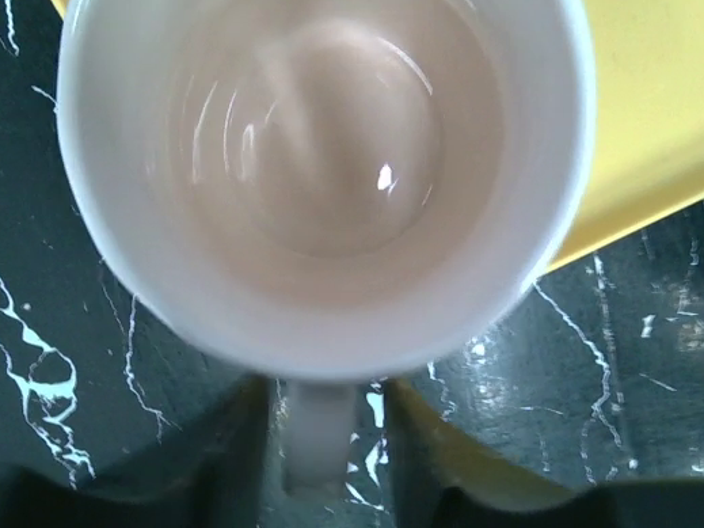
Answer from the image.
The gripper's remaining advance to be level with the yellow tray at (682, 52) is 0.082 m.
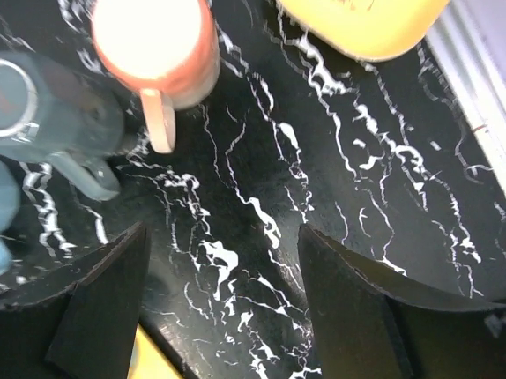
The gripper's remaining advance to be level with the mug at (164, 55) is 0.132 m.
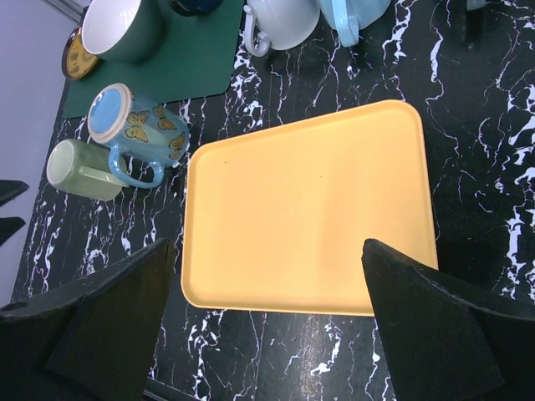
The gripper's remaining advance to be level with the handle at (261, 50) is 0.361 m.
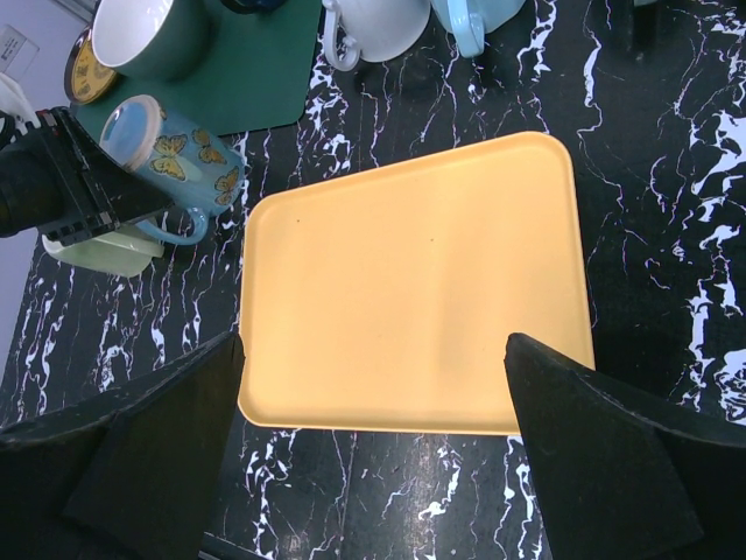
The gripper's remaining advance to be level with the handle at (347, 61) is 0.362 m.
